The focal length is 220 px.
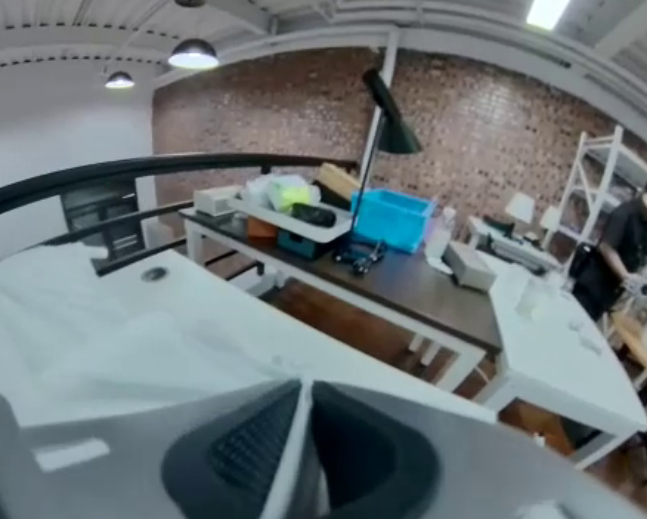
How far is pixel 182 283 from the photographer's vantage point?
0.423 metres

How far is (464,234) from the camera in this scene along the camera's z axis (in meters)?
2.271

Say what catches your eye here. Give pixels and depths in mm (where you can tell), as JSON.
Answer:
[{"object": "dark-topped table", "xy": [423, 275], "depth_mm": 659}, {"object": "black desk lamp", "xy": [386, 113], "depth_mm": 508}, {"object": "brick wall", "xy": [482, 144], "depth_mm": 1911}, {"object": "blue box", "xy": [393, 221], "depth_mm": 797}, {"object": "person", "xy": [622, 253]}]

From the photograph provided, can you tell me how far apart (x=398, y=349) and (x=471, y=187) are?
1876 mm

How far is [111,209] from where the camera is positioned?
4224 millimetres

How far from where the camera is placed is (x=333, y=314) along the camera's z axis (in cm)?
162.7

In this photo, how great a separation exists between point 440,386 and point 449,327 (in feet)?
0.689

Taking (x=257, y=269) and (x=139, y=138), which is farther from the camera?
(x=139, y=138)

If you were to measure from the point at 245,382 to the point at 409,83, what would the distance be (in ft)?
9.547

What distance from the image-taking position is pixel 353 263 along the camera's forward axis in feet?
2.014

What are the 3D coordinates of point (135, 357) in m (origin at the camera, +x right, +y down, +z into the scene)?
(-0.279, 0.142, 0.245)

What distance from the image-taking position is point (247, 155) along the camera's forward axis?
1.161 metres

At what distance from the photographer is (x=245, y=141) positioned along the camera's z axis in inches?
125.76

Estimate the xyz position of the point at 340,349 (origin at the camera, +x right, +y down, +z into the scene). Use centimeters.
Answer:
(2.9, 14.8, 34.7)

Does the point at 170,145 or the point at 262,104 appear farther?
the point at 170,145

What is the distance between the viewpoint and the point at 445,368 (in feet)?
1.764

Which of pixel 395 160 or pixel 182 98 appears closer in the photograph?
pixel 395 160

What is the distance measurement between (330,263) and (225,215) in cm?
52.3
